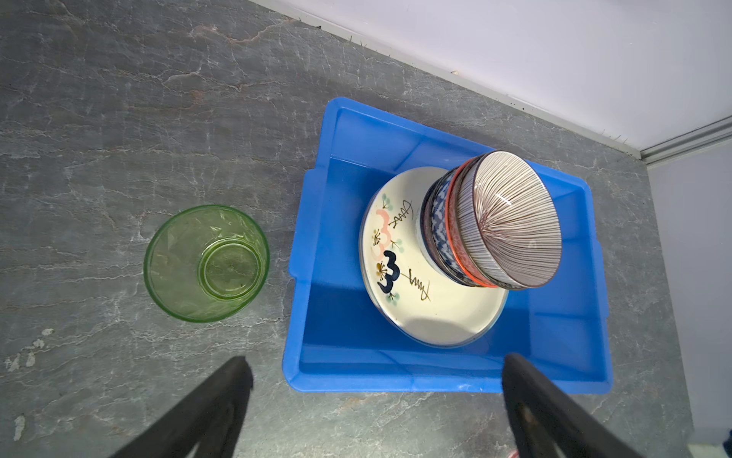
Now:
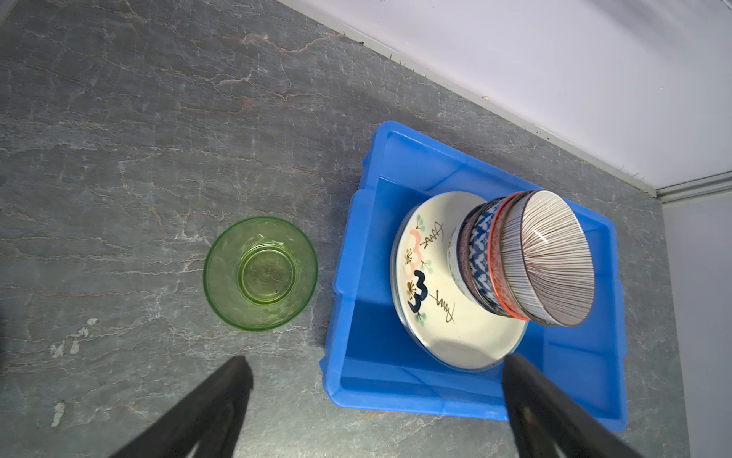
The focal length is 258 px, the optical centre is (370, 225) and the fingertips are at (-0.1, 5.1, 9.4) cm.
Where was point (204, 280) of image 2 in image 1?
[147, 276]
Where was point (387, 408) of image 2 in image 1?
[353, 389]
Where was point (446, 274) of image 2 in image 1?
[417, 252]
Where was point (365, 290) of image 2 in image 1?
[331, 274]
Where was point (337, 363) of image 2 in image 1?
[293, 347]
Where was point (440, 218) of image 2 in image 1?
[407, 195]
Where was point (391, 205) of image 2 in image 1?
[357, 188]
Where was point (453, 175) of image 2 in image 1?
[415, 149]
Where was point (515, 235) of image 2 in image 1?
[468, 198]
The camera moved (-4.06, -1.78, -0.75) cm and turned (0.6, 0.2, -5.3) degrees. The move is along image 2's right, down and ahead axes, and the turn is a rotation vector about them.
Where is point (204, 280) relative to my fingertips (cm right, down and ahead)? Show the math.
Same point in image 1: (147, 276)
Lens distortion: small
Corrected for the turn = (147, 276) rotated by (-0.6, -0.2, 5.3) degrees = (141, 258)
Parallax in x = 141 − 204 = -63 px
Pixels from centre = 141 − 370 = -229 px
Depth = (focal length × move right − pixels from centre × move ahead) / parallax = (258 × (-4.06) − (-229) × (-0.75)) / (-63) = (-1047.48 − 171.75) / (-63) = -1219.23 / (-63) = 19.4 cm
Right of the camera ≈ -12.5 cm
Down from the camera ≈ 3.9 cm
From the fingertips = (right, down, depth) − fingertips = (-12.5, 3.9, 19.4) − (-0.1, 5.1, 9.4) = (-12.4, -1.2, 10.0) cm
Between the fingers? no
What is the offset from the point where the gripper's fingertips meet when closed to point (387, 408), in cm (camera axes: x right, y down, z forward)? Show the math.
Same point in image 1: (353, 389)
Lens distortion: small
Corrected for the turn = (353, 389) rotated by (-0.6, -0.2, 5.3) degrees = (337, 391)
Parallax in x = 337 − 387 = -50 px
Pixels from centre = 337 − 370 = -33 px
Depth = (focal length × move right − pixels from centre × move ahead) / parallax = (258 × (-4.06) − (-33) × (-0.75)) / (-50) = (-1047.48 − 24.75) / (-50) = -1072.23 / (-50) = 21.4 cm
Right of the camera ≈ 1.4 cm
Down from the camera ≈ 14.2 cm
From the fingertips = (right, down, depth) − fingertips = (1.4, 14.2, 21.4) − (-0.1, 5.1, 9.4) = (1.5, 9.1, 12.0) cm
Between the fingers? no
